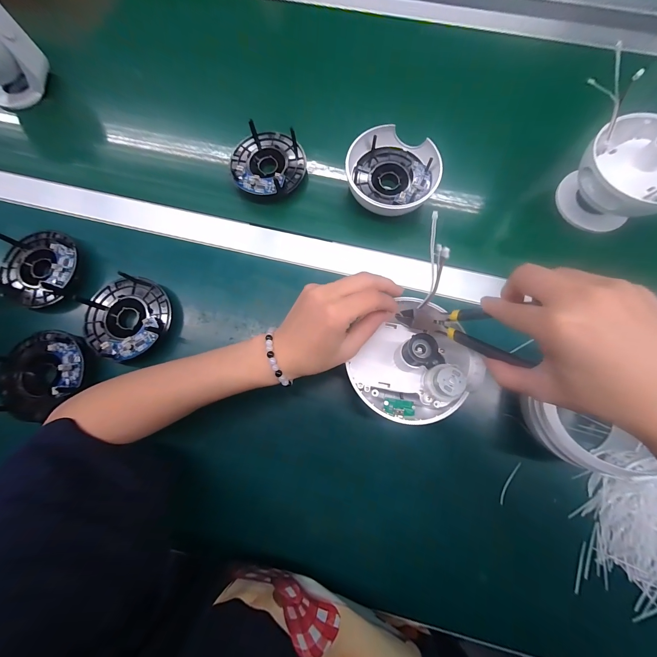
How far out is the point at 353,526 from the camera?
1.105 feet

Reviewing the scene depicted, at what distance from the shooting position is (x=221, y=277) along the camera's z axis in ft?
1.217

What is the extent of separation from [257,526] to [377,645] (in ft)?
0.518

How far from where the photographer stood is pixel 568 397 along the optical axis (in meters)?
0.163

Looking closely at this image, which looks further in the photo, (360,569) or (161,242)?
(161,242)

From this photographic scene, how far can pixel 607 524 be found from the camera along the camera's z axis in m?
0.294

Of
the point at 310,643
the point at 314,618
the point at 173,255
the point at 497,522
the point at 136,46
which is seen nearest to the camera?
the point at 310,643

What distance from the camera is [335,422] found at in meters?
0.366

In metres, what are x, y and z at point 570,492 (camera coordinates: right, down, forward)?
(0.265, 0.179, 0.303)

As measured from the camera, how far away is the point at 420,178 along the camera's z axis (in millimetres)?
359

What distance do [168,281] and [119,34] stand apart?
26.79 inches

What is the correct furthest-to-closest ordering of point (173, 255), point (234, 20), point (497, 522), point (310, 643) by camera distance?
point (234, 20) > point (173, 255) > point (497, 522) > point (310, 643)

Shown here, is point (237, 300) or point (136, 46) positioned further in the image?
point (136, 46)

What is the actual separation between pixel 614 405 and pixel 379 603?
0.314 meters

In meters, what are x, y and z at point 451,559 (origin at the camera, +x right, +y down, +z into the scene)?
(0.134, 0.252, 0.302)

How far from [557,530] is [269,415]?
1.118 feet

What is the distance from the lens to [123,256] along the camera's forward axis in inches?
14.81

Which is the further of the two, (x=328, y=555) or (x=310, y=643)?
(x=328, y=555)

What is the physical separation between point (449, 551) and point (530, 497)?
0.107 m

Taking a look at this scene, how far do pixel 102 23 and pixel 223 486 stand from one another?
36.81 inches

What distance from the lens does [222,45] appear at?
73.5cm

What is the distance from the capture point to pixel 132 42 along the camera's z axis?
0.625 m

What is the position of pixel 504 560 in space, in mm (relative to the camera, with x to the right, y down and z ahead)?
(186, 245, 292)
